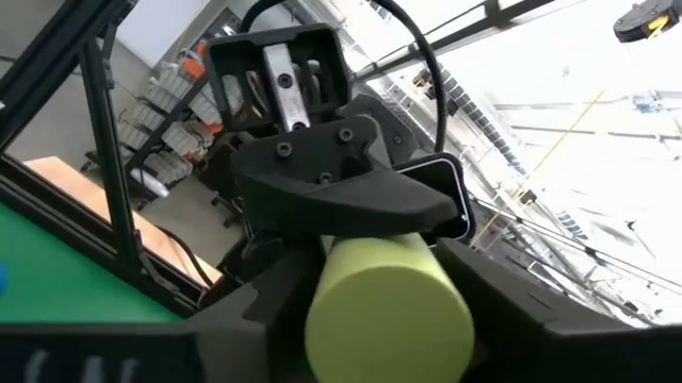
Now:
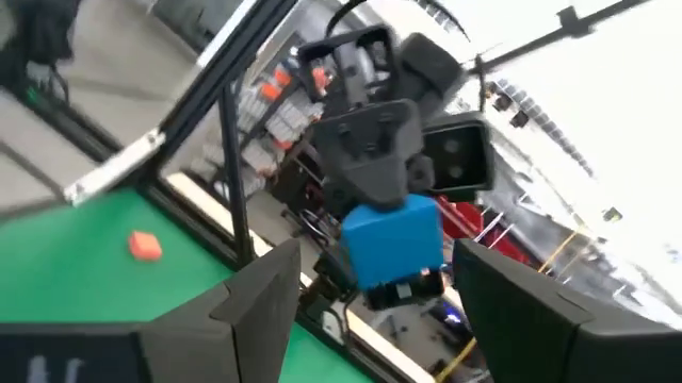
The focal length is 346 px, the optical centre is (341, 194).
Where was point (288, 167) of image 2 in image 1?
[219, 152]
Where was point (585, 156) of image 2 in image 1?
[508, 143]
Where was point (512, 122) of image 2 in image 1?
[443, 110]
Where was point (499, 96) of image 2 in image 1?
[431, 84]
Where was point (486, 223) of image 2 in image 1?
hidden
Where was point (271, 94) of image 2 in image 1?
[195, 71]
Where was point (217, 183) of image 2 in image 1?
[135, 169]
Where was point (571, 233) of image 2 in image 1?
[495, 213]
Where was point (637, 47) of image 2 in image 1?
[550, 43]
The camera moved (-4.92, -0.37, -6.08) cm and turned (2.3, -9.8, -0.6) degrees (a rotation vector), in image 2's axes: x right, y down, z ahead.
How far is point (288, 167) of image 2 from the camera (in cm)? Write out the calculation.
Same point in image 1: (219, 152)
Lens distortion: small
Corrected for the turn = (219, 152) rotated by (-2.3, 9.8, 0.6) degrees = (283, 167)
Parallax in x = 283 - 288 = -5 px, too small to triangulate
Depth ≈ 384.0 cm
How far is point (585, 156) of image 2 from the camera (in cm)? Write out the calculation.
Same point in image 1: (508, 143)
Lens distortion: small
Corrected for the turn = (508, 143) rotated by (-2.3, 9.8, 0.6) degrees = (588, 155)
Parallax in x = 588 - 585 = 3 px, too small to triangulate
Depth ≈ 379.3 cm
